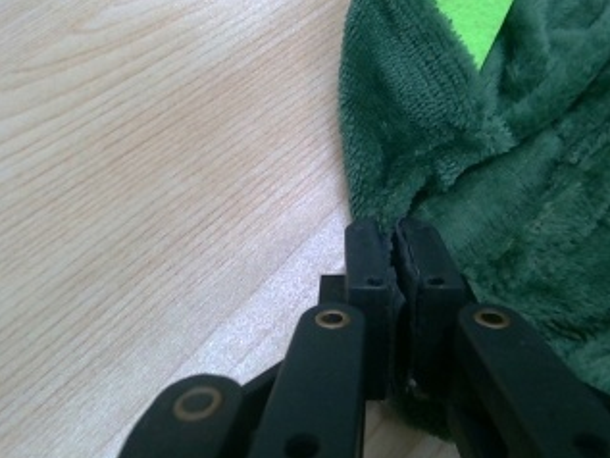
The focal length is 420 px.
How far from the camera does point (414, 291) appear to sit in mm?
76

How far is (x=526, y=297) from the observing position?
3.38 inches

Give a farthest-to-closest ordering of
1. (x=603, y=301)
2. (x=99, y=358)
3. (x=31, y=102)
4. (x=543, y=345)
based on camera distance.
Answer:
(x=31, y=102)
(x=99, y=358)
(x=603, y=301)
(x=543, y=345)

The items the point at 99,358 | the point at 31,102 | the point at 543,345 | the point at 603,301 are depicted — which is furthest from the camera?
the point at 31,102

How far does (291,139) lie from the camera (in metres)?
0.126

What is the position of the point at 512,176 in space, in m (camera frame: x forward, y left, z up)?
(0.096, -0.050, 0.013)

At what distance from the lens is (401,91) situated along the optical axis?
100 mm

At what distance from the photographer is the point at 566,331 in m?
0.082

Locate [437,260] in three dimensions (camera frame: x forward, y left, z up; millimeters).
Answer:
(80, -26, -6)

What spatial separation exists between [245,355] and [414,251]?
52 millimetres

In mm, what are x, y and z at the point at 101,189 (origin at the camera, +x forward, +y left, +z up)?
(123, 57, 11)

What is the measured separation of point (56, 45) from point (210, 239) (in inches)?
3.28

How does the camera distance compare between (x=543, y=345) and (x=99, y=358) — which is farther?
(x=99, y=358)

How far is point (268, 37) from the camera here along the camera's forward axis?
0.454 feet

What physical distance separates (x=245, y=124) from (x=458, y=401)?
0.313ft

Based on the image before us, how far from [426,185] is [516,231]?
0.023 meters

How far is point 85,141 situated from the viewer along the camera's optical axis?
5.04 inches

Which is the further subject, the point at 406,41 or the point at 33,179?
the point at 33,179

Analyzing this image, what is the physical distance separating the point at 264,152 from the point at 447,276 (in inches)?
2.75

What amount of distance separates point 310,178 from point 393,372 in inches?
2.40

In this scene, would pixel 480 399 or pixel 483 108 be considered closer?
pixel 480 399

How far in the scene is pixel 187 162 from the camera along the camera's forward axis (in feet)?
0.409

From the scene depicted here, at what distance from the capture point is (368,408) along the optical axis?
0.087m
